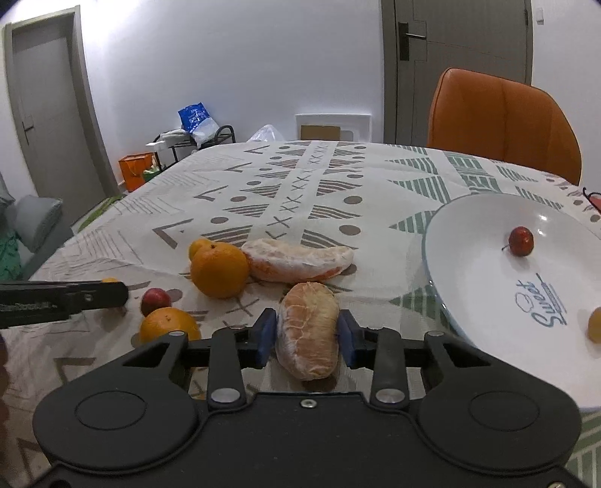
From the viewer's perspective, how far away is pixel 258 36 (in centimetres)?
132.5

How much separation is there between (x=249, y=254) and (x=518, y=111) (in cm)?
76.0

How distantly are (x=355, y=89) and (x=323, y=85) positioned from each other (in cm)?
19.3

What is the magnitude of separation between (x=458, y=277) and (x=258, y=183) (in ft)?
0.834

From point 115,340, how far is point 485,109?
0.803 m

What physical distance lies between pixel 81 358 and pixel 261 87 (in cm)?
176.9

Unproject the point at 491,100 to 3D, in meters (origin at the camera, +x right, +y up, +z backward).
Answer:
(0.461, 0.374, -0.526)

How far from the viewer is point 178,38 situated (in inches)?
54.62

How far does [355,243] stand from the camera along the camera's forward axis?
0.754 feet

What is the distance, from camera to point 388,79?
1314 mm

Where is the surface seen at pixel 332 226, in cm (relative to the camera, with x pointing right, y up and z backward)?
(2.1, 1.9, -25.0)

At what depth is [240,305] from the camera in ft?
0.618

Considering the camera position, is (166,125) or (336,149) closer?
(336,149)

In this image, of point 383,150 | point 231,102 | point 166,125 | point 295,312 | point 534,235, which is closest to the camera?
point 295,312

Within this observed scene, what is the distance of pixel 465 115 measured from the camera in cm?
53.3

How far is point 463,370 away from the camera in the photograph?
0.201 feet

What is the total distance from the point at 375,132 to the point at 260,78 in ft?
2.591

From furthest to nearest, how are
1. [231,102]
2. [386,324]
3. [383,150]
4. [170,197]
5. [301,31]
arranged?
[231,102] > [301,31] > [383,150] > [170,197] > [386,324]

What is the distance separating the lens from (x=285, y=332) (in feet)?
0.393

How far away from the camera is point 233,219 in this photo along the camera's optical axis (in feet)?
0.877

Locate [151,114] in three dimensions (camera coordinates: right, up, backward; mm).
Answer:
(-1275, 1077, -1817)

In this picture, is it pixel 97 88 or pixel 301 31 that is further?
pixel 97 88

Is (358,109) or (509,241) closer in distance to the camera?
(509,241)
